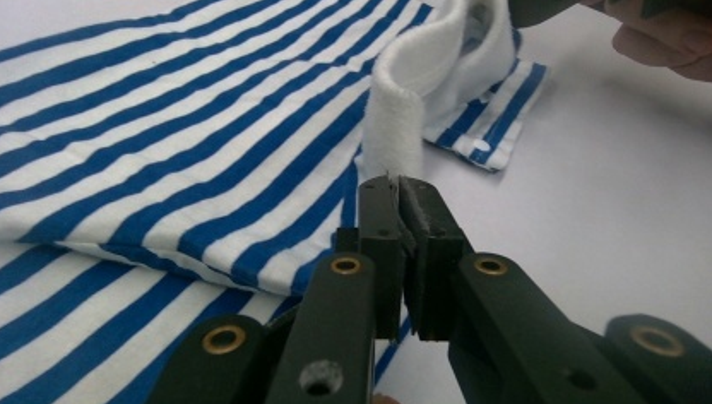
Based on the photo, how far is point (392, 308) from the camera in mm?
79

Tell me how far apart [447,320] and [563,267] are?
0.335 ft

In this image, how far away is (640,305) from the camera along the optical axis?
15.3 centimetres

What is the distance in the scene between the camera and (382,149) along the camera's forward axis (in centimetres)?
13.4

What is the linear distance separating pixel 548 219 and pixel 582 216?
0.068 feet

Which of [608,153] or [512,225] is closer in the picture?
[512,225]

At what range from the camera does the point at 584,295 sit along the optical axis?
15.0 centimetres

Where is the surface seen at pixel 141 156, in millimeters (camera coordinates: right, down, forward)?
(-84, -18, 145)

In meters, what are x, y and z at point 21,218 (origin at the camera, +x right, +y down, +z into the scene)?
(-0.103, 0.005, 0.113)

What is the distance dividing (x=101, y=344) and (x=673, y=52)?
0.313 meters

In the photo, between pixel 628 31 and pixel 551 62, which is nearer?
pixel 628 31

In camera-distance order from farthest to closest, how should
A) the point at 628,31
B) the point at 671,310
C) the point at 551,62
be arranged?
the point at 551,62 → the point at 628,31 → the point at 671,310

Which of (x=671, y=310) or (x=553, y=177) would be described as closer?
(x=671, y=310)

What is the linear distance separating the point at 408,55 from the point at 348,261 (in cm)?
9.0

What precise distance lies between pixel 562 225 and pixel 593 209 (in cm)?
2.5

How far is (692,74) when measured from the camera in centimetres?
23.0

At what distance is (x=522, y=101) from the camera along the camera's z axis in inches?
8.99

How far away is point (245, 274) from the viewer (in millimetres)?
120

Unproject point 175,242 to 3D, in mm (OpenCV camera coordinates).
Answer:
(-59, 13, 120)

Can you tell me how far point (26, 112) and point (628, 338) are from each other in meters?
0.206

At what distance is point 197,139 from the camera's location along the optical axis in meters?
0.160

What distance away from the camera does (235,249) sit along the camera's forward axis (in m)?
0.124

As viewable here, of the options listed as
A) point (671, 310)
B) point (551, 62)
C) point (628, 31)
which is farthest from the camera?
point (551, 62)
